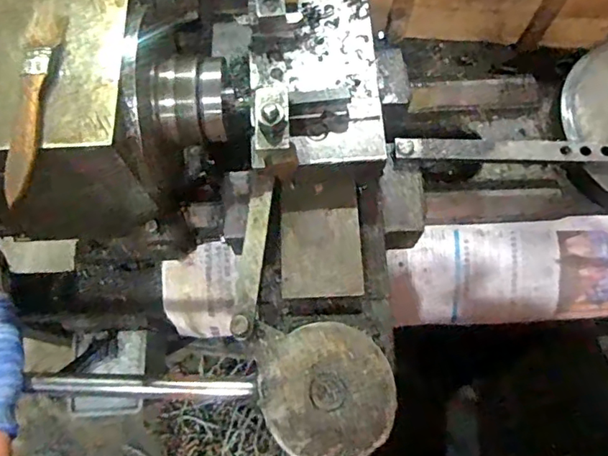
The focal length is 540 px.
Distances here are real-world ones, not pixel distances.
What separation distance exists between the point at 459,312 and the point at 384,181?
19.5 centimetres

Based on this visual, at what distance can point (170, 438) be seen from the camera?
123.4 cm

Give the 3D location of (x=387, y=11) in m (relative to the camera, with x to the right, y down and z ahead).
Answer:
(0.103, -0.267, 0.641)

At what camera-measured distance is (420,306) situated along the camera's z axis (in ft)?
1.96

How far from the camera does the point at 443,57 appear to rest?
69.8cm

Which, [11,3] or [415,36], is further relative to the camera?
[415,36]

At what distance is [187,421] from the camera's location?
1.23 m

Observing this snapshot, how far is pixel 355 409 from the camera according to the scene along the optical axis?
1.355ft

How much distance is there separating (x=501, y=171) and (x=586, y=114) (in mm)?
96

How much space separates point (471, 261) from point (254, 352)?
10.87 inches

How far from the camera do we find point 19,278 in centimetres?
61.8

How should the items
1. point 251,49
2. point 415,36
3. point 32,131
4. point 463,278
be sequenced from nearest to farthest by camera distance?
point 32,131, point 251,49, point 463,278, point 415,36

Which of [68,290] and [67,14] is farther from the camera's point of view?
[68,290]

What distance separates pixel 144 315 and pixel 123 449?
0.73m

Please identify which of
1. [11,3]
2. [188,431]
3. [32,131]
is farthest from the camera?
[188,431]

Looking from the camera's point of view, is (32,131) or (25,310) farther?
(25,310)

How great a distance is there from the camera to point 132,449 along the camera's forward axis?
1233mm

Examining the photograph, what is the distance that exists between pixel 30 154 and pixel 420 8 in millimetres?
491

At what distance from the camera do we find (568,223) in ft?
1.92

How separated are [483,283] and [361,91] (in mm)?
260

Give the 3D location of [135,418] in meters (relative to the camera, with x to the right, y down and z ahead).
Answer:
(-0.384, 0.428, 1.252)

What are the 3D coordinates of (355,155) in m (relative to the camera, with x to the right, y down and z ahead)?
(0.042, -0.061, 0.442)

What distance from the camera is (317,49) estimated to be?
47.3 cm
